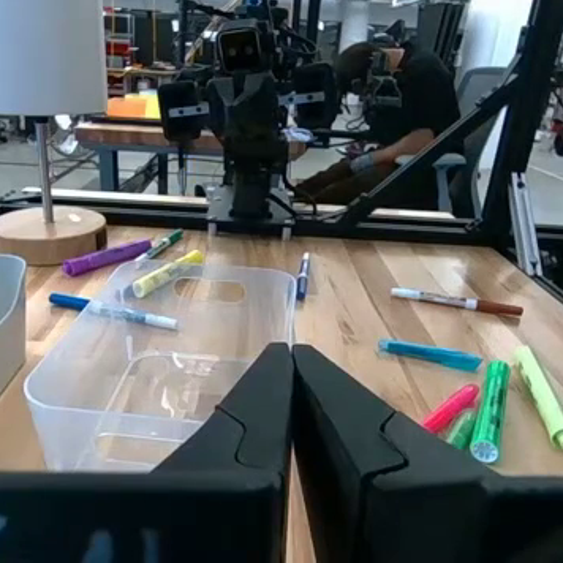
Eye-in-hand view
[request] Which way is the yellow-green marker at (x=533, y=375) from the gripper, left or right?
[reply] My answer: right.
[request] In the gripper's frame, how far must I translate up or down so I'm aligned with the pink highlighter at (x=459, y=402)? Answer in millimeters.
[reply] Go 159 mm down.
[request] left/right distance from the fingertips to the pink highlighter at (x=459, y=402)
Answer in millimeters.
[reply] About 145 mm to the right.
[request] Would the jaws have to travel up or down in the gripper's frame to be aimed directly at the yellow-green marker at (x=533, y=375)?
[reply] It's down in the gripper's frame.
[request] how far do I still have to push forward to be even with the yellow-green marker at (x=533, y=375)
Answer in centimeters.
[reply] Roughly 26.6 cm ahead of the tips.
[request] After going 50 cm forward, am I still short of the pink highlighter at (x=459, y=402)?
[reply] no
